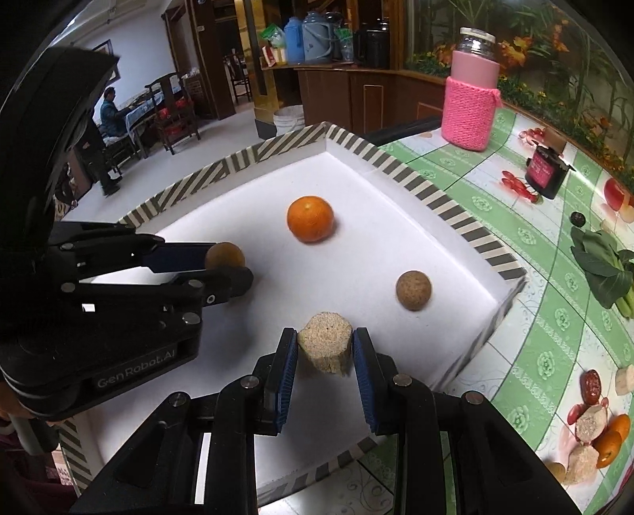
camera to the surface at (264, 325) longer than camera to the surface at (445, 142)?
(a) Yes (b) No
(b) No
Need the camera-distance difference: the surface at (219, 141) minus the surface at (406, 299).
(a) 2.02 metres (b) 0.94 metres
(a) 2.02 metres
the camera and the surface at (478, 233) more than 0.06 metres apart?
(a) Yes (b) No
(a) Yes
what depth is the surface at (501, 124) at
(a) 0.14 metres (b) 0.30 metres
(b) 0.30 metres
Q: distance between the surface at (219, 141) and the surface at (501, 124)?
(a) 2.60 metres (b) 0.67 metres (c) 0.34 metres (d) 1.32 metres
(a) 2.60 metres
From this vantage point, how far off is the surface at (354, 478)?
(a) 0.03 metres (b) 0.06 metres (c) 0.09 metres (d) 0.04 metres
(c) 0.09 metres
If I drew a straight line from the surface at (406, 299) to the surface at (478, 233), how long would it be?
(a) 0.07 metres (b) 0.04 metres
(a) 0.07 metres
